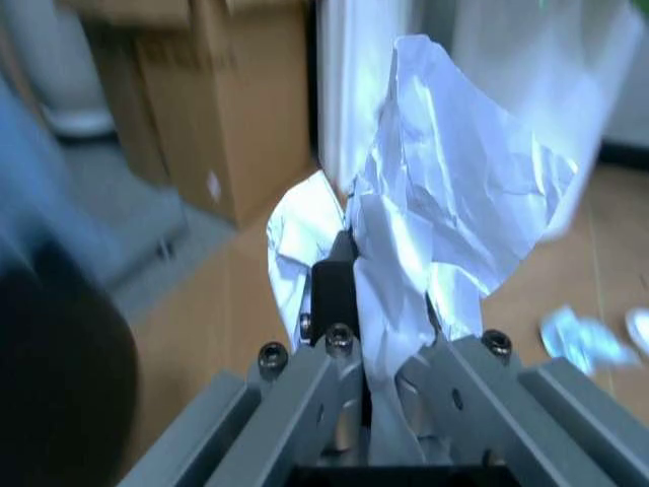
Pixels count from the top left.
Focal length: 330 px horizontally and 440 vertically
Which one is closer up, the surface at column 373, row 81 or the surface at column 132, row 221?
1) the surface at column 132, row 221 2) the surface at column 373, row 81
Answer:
1
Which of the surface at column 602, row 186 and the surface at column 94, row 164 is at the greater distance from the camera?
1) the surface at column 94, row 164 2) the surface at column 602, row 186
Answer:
1
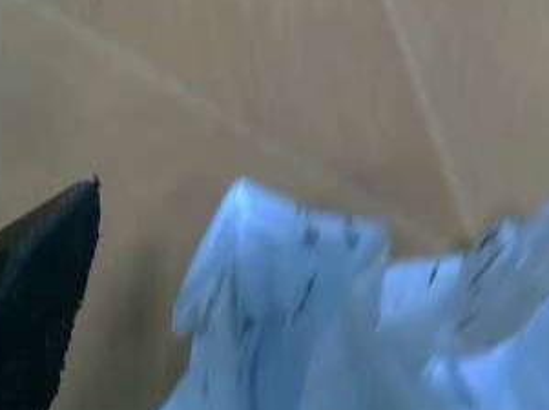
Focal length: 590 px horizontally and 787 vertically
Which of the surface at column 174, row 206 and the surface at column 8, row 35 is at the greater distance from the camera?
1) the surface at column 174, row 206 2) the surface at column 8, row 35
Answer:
2
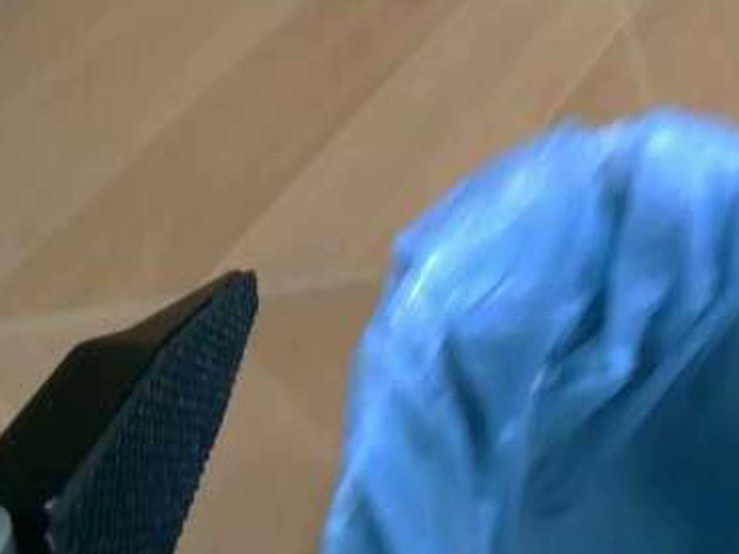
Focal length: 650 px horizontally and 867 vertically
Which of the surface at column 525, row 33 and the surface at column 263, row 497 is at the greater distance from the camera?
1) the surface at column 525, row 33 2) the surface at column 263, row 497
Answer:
1
